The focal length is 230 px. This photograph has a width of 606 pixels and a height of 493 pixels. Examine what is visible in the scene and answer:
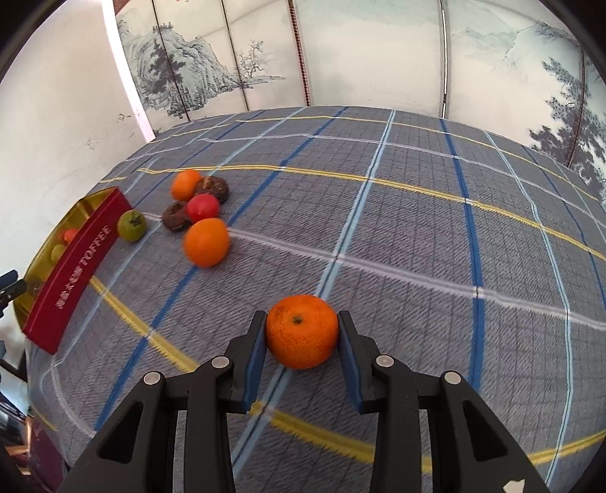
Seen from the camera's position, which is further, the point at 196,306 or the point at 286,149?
the point at 286,149

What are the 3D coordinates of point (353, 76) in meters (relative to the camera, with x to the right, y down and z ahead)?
(0.170, -0.608, 0.595)

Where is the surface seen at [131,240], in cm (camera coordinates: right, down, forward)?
(-19.0, -1.9, 20.7)

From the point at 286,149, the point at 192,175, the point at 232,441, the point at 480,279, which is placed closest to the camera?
the point at 232,441

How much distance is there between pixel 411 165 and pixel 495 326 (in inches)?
7.78

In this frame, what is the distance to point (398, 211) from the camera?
18.5 cm

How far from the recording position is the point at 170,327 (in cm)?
14.2

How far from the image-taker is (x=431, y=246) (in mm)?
156

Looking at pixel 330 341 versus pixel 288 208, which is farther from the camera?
pixel 288 208

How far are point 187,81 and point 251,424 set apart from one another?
5.161 ft

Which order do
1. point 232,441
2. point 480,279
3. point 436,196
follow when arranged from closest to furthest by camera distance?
1. point 232,441
2. point 480,279
3. point 436,196

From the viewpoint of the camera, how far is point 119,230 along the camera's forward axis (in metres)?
0.20

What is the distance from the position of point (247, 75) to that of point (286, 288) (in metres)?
1.17

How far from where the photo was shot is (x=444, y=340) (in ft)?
0.36

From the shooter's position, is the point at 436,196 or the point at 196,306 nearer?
the point at 196,306

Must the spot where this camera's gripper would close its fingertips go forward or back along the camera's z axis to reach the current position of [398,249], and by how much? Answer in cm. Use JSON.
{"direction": "forward", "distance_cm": 3.0}

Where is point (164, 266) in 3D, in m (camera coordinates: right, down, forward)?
(-0.124, 0.007, 0.183)

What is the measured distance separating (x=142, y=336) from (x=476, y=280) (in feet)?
0.80

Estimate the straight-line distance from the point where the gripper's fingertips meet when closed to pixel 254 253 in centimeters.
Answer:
7.2

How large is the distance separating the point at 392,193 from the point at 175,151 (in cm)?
44.1

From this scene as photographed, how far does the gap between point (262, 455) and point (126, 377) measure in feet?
0.37

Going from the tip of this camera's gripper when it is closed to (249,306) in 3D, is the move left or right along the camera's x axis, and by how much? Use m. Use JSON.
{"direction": "left", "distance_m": 0.035}

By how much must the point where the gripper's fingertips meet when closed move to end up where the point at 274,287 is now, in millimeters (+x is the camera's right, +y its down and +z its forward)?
(-20, -17, 24)

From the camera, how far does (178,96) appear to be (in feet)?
3.48

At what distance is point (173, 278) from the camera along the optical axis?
171 mm

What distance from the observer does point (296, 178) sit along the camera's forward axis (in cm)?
24.0

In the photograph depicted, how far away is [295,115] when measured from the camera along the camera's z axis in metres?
0.42
